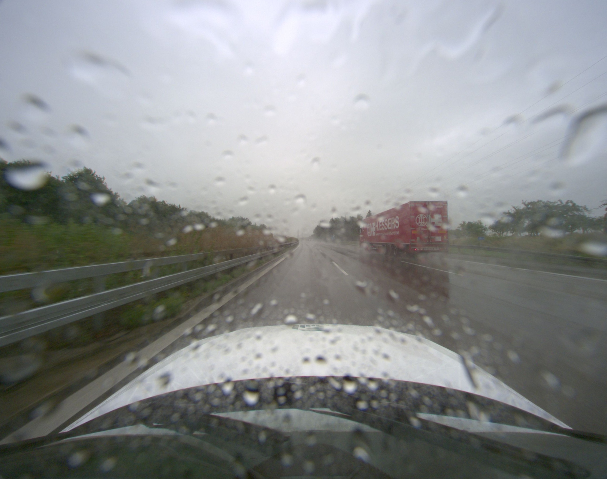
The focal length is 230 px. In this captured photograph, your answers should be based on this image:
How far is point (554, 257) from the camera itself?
13.0m

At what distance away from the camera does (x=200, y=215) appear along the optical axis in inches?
2436

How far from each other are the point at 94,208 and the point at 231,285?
36408 mm

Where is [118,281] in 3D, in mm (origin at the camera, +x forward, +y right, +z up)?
(5211, -4333, -972)

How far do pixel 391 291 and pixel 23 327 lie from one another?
686 cm

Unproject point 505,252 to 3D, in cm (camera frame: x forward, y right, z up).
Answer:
(1874, 1634, -120)

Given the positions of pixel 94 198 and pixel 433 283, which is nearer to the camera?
pixel 433 283

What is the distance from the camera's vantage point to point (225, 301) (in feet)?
18.8

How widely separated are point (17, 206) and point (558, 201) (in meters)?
65.6

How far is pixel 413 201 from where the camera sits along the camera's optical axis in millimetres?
13178

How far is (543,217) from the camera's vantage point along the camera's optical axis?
31864 mm

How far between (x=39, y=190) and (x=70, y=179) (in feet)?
31.4

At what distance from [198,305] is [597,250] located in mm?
21227

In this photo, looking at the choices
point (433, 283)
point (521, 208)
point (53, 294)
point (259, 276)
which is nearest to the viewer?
point (53, 294)

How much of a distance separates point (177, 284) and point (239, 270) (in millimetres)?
3319

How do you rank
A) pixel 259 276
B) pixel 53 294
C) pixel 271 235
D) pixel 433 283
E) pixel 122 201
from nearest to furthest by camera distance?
pixel 53 294 < pixel 259 276 < pixel 433 283 < pixel 271 235 < pixel 122 201

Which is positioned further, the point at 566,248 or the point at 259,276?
the point at 566,248

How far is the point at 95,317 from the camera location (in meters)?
3.89

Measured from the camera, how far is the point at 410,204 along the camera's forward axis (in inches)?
584

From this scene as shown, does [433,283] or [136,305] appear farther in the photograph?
[433,283]

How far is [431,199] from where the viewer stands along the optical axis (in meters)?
14.5

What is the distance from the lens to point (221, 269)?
8.19 metres

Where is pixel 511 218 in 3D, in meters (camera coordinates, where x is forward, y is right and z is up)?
(33.03, 29.58, 2.81)
